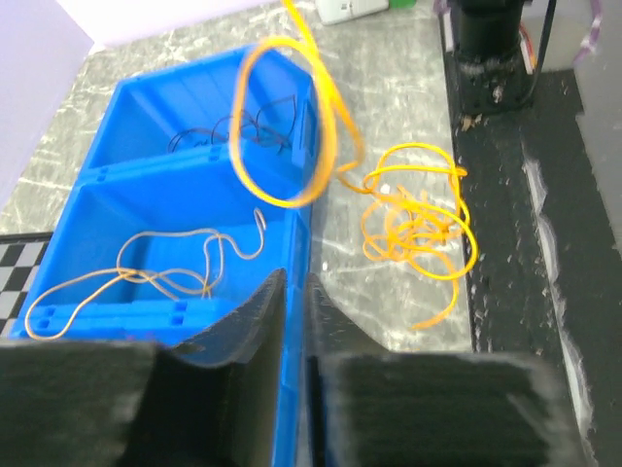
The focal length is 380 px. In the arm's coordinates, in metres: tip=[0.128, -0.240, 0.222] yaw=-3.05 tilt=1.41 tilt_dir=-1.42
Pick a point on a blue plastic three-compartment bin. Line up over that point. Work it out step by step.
Blue plastic three-compartment bin: pixel (156, 172)
Going straight down, the gripper lands at: (382, 375)
Offset right in the picture ~ -0.187 m
Offset up in the picture ~ 0.176 m
Picture right, in the arm's axes = (cos(yaw), sin(yaw)) = (cos(-3.05), sin(-3.05)) = (-0.996, -0.091)
Picture up, in the arm's axes = (-sin(yaw), cos(yaw)) = (0.091, -0.996)
Move = offset right * picture right + offset up * picture up = -0.187 * (-0.996, -0.091) + 0.176 * (0.091, -0.996) = (0.202, -0.158) m
New position = tip + move = (0.128, -0.240) + (0.202, -0.158) = (0.330, -0.398) m
Distance to move = sqrt(0.202**2 + (-0.158)**2) = 0.256 m
Lined up before moving (within 0.02 m)? 0.256 >= 0.02, so no
